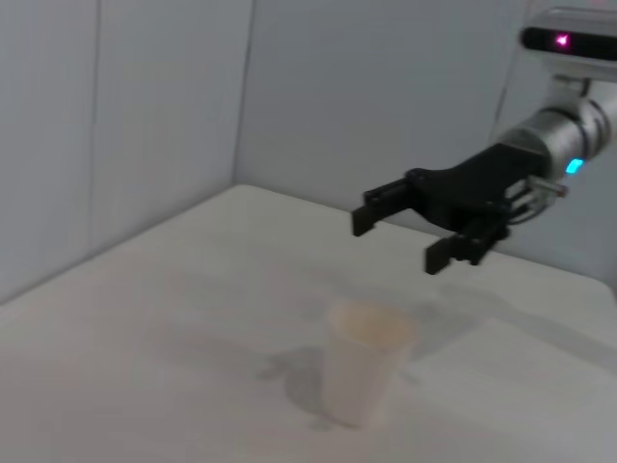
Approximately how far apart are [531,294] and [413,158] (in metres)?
0.26

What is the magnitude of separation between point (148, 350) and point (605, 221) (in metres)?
0.66

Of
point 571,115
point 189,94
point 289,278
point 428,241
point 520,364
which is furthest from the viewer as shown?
point 428,241

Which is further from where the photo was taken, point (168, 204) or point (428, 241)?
point (428, 241)

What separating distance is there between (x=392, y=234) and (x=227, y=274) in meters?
0.32

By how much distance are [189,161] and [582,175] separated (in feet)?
1.80

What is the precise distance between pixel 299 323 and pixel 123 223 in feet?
0.83

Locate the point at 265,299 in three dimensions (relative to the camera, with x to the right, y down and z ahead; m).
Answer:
(-0.040, 0.071, 0.635)

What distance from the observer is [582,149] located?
47.9cm

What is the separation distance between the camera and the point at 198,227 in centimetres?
78.3

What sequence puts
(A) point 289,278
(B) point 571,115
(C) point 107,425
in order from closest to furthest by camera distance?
1. (C) point 107,425
2. (B) point 571,115
3. (A) point 289,278

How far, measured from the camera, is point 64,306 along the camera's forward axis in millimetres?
553

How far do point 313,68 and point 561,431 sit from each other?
59.7cm

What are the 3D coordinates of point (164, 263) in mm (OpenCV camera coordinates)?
(-156, 34, 668)

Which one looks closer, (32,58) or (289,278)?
(32,58)

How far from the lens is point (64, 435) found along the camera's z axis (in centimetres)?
40.6

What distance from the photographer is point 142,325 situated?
1.794 feet

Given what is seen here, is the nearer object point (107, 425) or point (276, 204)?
point (107, 425)

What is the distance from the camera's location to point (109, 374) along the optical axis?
0.47 m

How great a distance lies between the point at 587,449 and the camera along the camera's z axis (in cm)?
49.9

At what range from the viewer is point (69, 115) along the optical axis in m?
0.56

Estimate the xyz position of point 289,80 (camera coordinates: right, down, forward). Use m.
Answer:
(-0.019, -0.235, 0.903)

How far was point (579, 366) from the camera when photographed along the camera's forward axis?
628mm
